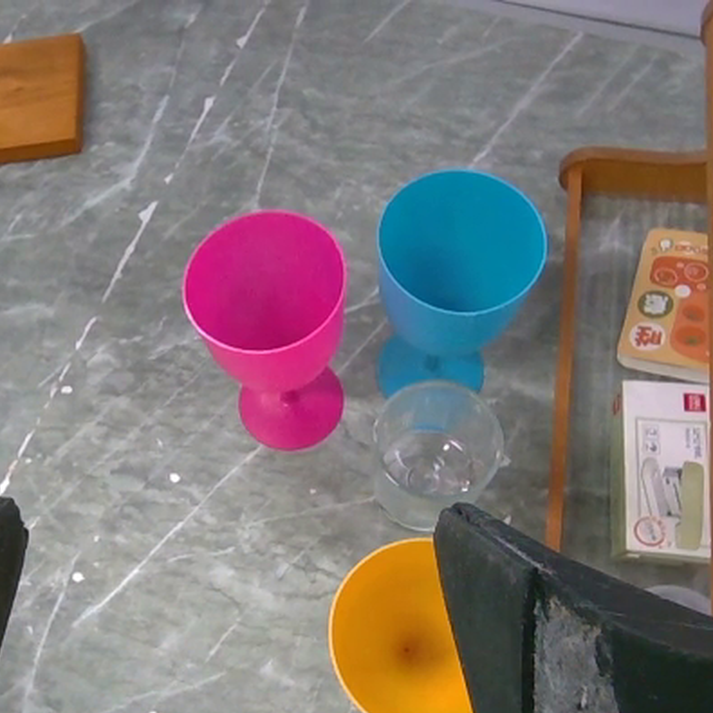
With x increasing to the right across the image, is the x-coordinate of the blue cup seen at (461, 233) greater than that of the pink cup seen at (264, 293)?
yes

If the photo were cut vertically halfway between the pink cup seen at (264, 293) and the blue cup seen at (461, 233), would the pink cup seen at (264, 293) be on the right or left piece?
left

